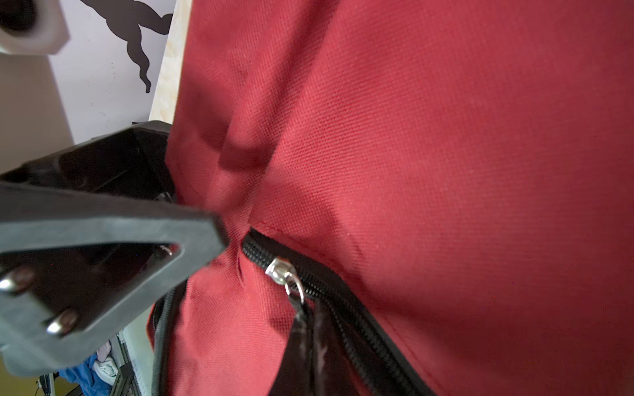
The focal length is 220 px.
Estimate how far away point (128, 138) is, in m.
0.132
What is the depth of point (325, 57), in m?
0.078
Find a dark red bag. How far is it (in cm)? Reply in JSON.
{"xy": [412, 139], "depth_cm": 7.2}
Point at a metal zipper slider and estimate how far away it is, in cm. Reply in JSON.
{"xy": [280, 270], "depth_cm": 10.0}
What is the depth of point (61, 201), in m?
0.074
